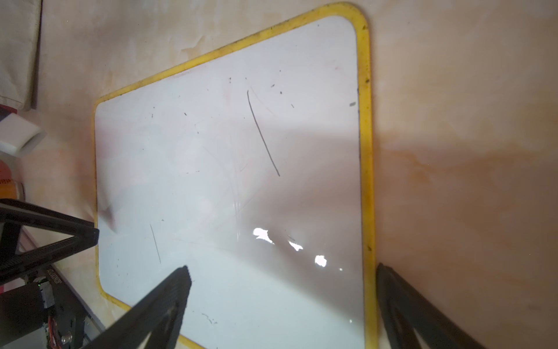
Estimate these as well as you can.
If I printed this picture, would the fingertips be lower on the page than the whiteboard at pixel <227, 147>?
yes

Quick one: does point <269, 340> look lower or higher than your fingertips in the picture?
lower

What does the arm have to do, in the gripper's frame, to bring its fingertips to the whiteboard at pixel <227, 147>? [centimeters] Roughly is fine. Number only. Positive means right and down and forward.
[-4, -4, 6]

